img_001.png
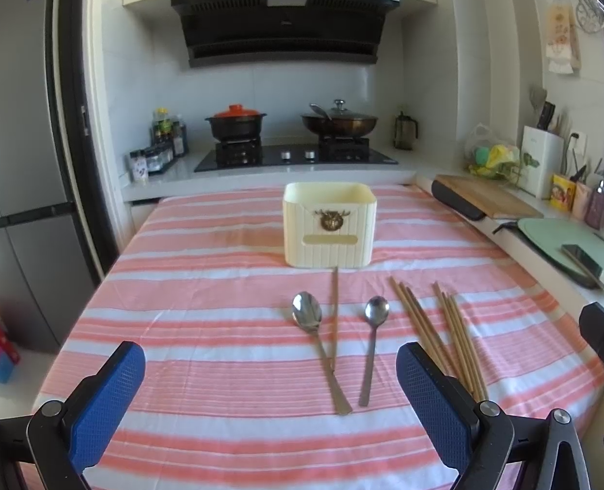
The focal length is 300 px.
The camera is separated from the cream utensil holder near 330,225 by 49.7 centimeters.
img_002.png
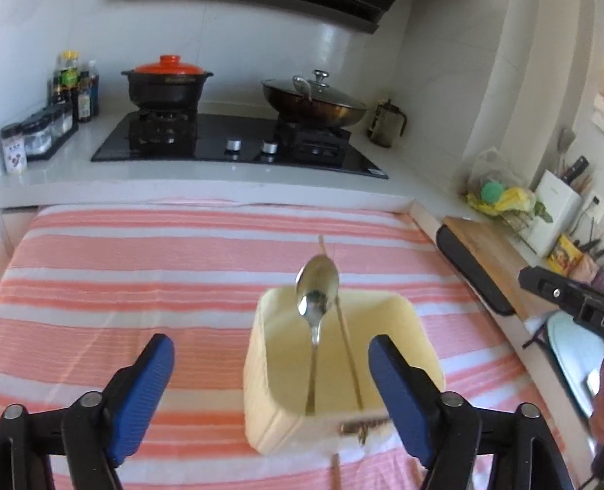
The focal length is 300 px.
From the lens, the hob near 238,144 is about 65.5 centimeters away.
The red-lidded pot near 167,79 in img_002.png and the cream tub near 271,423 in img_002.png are 71.9 centimeters apart.
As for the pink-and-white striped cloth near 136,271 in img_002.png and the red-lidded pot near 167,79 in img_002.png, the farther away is the red-lidded pot.
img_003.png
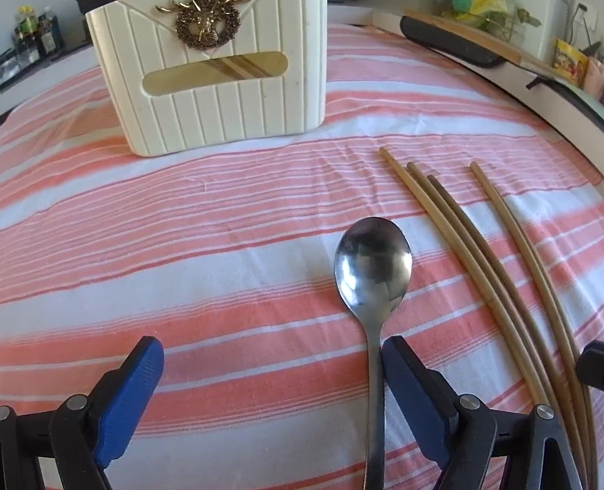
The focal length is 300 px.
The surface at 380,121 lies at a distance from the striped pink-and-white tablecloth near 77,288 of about 24.6 centimeters.
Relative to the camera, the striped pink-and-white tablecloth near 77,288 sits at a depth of 12.4 centimeters.
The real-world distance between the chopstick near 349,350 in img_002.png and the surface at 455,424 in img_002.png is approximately 25.6 centimeters.
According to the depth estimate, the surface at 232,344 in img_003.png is 11.3 centimeters from the camera.
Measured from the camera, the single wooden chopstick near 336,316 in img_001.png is 42.0 centimeters away.
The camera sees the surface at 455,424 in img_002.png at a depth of 6.4 centimeters.
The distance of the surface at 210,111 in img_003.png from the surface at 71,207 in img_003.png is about 12.0 centimeters.
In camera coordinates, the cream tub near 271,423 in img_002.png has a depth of 18.9 centimeters.
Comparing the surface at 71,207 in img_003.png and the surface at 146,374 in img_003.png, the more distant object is the surface at 71,207 in img_003.png.
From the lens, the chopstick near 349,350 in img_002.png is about 31.1 centimeters away.
